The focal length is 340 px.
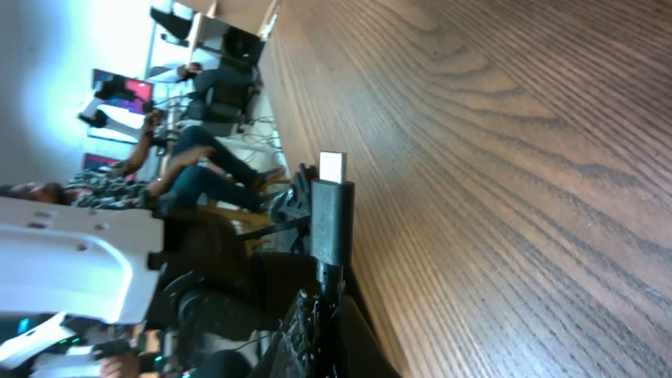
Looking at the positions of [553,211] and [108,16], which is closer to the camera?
[553,211]

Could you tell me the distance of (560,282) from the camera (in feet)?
0.552

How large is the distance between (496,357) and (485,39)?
0.659 feet

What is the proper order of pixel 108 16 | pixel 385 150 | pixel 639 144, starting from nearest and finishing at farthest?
pixel 639 144, pixel 385 150, pixel 108 16

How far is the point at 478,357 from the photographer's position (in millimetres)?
198

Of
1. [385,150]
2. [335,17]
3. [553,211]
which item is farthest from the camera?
[335,17]

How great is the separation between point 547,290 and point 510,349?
3.9 centimetres

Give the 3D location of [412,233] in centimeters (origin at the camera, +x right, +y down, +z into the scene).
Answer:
(6.0, 3.6, 26.1)

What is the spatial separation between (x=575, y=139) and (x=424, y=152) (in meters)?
0.105

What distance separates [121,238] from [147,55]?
352.3cm

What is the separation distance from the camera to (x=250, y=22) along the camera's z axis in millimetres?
666

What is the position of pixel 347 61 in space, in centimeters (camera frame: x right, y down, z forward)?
(1.6, -14.5, 39.2)

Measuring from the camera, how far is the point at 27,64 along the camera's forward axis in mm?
2800

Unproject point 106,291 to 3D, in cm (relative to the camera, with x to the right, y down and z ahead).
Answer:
(-13.8, 6.4, 20.6)

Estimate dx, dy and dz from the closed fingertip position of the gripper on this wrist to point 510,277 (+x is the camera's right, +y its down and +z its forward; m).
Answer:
(0.100, 0.016, 0.095)

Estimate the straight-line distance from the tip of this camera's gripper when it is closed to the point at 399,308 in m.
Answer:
0.181

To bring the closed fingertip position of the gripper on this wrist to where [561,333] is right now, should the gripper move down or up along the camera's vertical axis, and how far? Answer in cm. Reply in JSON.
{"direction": "down", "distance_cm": 3.6}

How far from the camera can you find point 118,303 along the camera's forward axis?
211mm

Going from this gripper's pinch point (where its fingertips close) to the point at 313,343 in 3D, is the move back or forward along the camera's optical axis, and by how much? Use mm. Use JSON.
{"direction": "back", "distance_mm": 30}

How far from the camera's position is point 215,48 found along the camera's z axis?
10.637 ft

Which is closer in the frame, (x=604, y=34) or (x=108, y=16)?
(x=604, y=34)

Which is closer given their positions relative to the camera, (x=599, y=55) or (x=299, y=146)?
(x=599, y=55)

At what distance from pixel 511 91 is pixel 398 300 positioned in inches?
6.55

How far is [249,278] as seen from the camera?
9.53 inches

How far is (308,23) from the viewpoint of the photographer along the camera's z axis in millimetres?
515

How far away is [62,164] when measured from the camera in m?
3.024

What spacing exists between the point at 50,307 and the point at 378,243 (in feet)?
0.748
